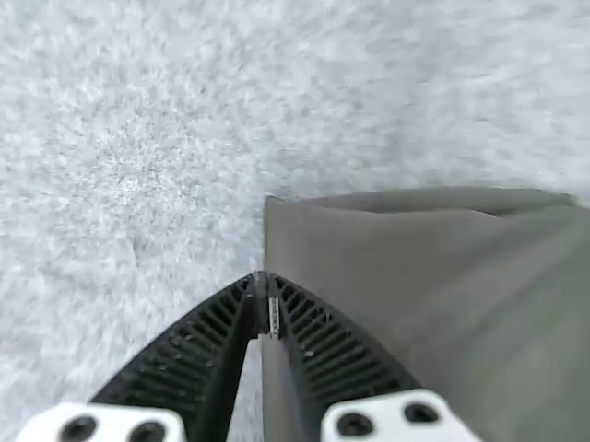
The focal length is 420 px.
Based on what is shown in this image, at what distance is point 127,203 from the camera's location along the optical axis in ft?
0.568

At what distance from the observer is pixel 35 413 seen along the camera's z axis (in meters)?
0.164

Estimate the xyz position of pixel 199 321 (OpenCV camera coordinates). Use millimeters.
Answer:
(-21, 27, 105)

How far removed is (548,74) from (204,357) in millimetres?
215

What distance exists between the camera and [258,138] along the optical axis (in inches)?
7.21

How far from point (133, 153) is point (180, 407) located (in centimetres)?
12.2

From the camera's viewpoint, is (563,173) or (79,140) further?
(563,173)

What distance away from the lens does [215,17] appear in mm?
182

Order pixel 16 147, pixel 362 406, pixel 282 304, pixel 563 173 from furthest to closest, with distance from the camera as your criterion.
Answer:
pixel 563 173 → pixel 16 147 → pixel 282 304 → pixel 362 406

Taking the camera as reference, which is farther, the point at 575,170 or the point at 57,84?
the point at 575,170

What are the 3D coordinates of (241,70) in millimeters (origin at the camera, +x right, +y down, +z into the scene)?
(-18, -63, 183)

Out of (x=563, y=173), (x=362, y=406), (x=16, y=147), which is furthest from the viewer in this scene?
(x=563, y=173)

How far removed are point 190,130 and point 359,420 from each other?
0.451 feet

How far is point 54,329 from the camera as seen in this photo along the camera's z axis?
166 millimetres

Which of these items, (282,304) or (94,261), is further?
(94,261)

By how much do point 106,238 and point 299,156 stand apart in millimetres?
88

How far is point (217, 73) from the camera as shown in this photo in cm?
18.1

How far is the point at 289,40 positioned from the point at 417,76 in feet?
0.203

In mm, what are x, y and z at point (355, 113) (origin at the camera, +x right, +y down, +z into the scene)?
(32, -46, 191)

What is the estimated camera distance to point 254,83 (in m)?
0.184

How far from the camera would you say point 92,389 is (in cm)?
16.8

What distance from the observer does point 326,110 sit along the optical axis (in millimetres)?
189
